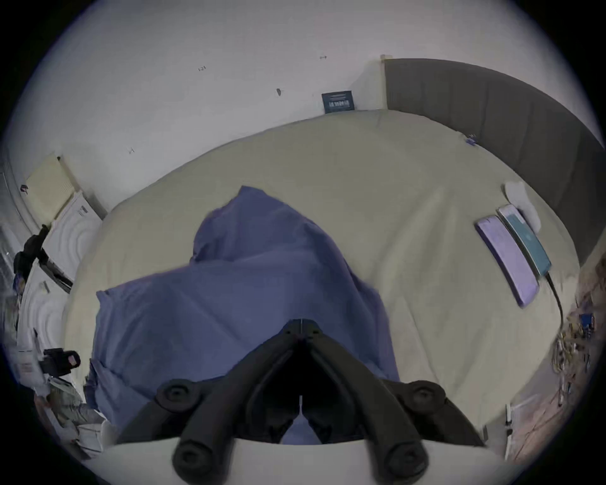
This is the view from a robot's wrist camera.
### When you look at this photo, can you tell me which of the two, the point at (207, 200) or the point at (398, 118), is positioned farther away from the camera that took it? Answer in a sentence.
Ranking the point at (207, 200) and the point at (398, 118) by depth, the farther comes out as the point at (398, 118).

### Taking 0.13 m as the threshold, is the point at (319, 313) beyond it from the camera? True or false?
true

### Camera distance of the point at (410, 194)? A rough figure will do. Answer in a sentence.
The camera's distance to the point at (410, 194) comes out to 0.28 m.

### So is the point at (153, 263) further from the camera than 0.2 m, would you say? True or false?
true

